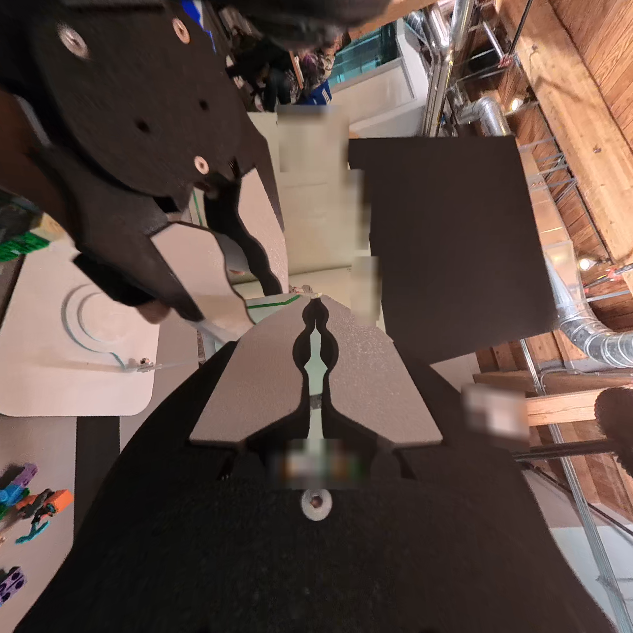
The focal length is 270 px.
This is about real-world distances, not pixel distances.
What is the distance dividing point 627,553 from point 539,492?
1.08m

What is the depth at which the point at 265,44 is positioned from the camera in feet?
9.37

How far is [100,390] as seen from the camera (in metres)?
0.31

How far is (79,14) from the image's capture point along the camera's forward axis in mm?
71

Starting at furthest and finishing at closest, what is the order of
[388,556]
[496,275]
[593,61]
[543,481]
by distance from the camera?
[543,481] > [593,61] > [496,275] > [388,556]

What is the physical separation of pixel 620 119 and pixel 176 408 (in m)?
3.99

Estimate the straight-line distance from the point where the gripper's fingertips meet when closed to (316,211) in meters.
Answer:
0.17

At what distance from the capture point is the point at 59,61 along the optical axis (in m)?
0.07

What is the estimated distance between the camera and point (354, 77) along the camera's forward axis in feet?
16.07

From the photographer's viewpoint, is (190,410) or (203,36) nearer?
(190,410)

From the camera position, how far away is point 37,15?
0.212 ft

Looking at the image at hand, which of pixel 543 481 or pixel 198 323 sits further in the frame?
pixel 543 481

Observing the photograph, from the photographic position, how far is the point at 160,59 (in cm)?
8.9

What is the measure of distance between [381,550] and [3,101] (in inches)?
5.52

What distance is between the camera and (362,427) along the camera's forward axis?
2.64 inches

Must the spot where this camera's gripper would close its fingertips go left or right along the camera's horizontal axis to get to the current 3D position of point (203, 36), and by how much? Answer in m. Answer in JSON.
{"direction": "left", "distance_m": 0.043}

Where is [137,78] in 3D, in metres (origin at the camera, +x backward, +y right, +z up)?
(-0.084, -0.056, 0.075)

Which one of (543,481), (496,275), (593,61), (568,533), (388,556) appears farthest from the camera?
(543,481)

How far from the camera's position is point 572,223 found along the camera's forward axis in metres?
3.13

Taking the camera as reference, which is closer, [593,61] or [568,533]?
[593,61]

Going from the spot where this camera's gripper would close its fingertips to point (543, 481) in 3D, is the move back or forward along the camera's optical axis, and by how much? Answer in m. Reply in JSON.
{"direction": "forward", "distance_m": 4.216}

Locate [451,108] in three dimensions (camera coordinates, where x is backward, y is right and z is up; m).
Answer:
(-4.013, 2.045, 3.141)

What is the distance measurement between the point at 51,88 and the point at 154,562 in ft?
0.36

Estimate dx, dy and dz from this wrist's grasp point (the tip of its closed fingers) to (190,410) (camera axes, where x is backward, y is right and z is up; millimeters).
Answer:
(73, -34, -34)

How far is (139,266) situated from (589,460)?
5.69 metres

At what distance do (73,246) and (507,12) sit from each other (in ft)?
15.55

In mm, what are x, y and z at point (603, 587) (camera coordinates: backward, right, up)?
(-3094, 3347, -3163)
